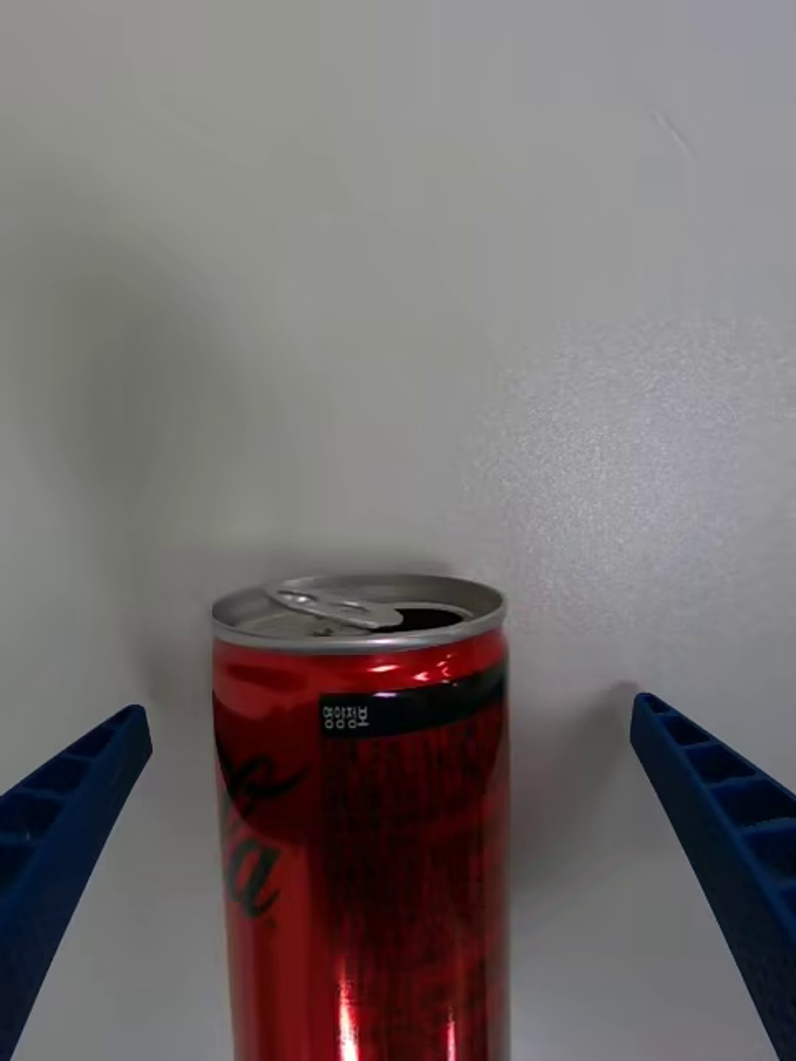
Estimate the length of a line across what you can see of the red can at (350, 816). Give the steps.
Actual span ≈ 4.8 cm
Edges: (219, 816), (506, 816)
Apparent span = 506 - 219 = 287 px
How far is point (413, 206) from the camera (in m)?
0.133
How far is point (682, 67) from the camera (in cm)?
12.7
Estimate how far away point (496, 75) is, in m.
0.129
